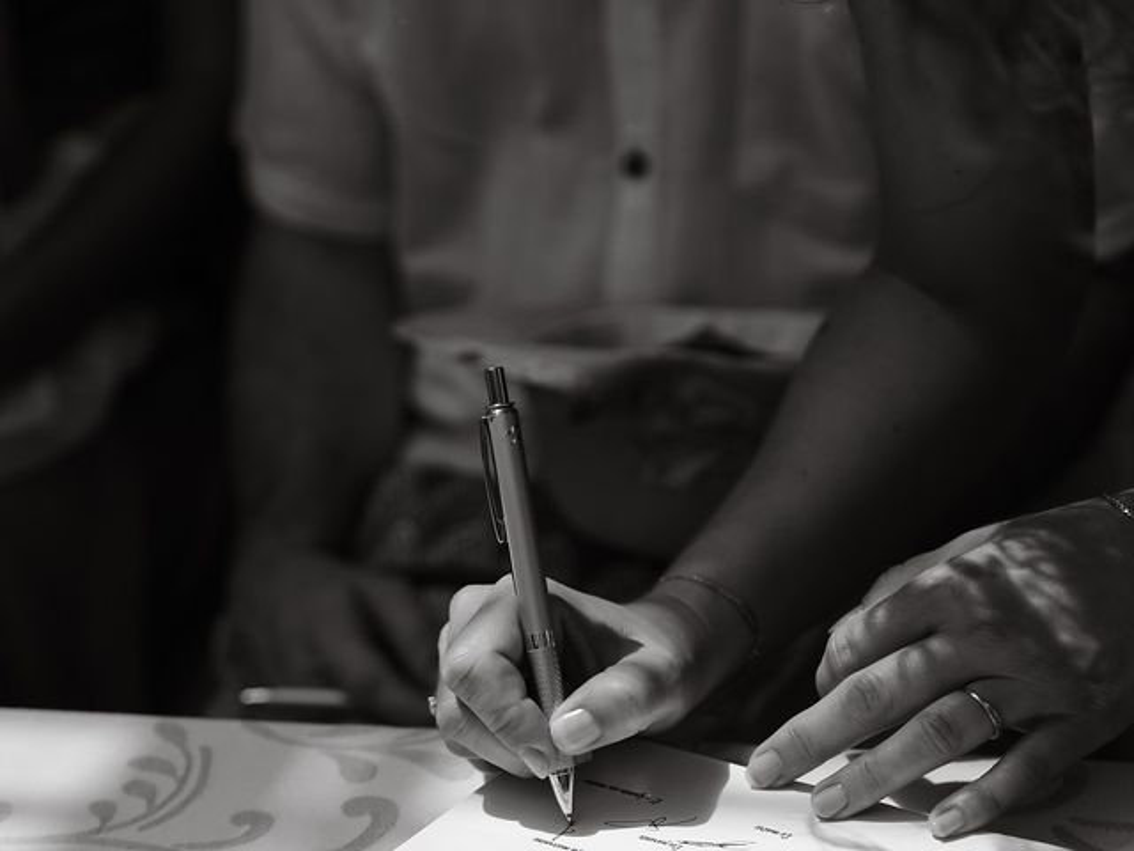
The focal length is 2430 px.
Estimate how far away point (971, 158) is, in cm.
80.5
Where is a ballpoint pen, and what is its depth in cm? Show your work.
Location: (523, 555)
Edges: (491, 367), (569, 821)
Size in pixels = √((569 - 491)² + (821 - 367)²) = 461 px
Physical size ≈ 13.9 cm
Depth = focal length · physical size / size in pixels = 2430 · 13.9 / 461 = 73.3 cm
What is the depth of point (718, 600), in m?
0.800
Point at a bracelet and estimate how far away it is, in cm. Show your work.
Location: (727, 598)
Edges: (672, 573), (759, 630)
Size in pixels = √((759 - 672)² + (630 - 573)²) = 104 px
Physical size ≈ 3.4 cm
Depth = focal length · physical size / size in pixels = 2430 · 3.4 / 104 = 79.4 cm
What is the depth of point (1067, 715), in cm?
72.7
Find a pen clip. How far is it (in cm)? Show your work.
Location: (491, 483)
Edges: (482, 417), (502, 543)
Size in pixels = √((502 - 482)² + (543 - 417)²) = 128 px
Physical size ≈ 3.9 cm
Depth = focal length · physical size / size in pixels = 2430 · 3.9 / 128 = 74.0 cm
